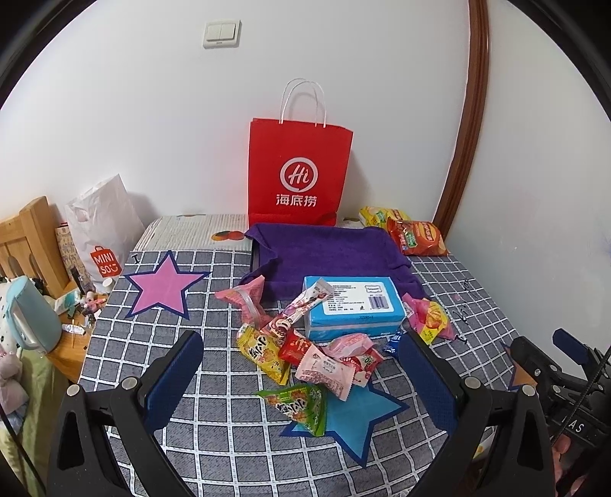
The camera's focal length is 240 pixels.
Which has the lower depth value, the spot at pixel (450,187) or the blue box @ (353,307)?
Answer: It looks like the blue box @ (353,307) is nearer.
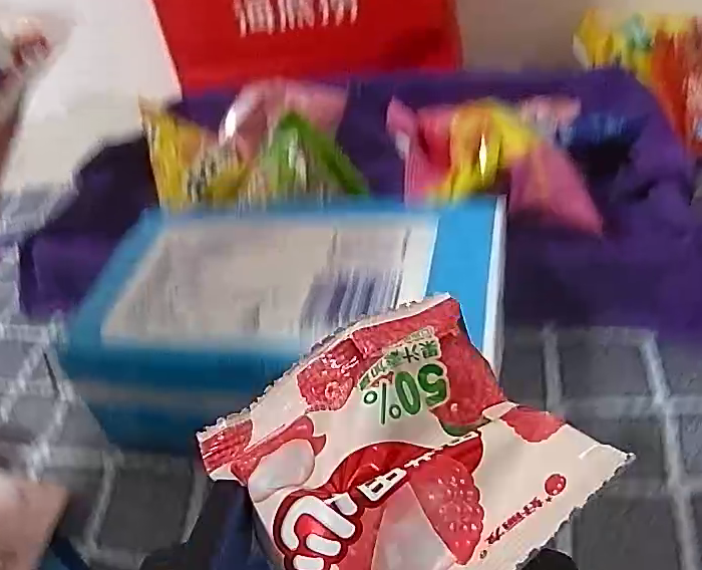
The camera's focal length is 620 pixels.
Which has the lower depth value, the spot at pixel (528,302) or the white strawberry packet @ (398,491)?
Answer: It looks like the white strawberry packet @ (398,491) is nearer.
